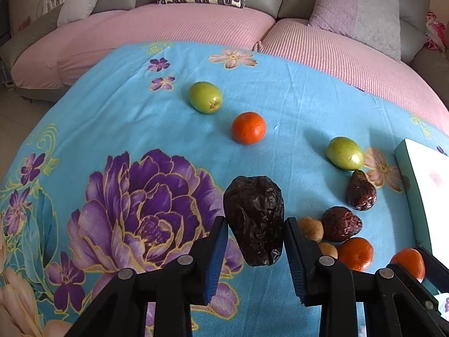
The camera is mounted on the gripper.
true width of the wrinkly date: 0.033 m.
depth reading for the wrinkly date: 0.106 m.
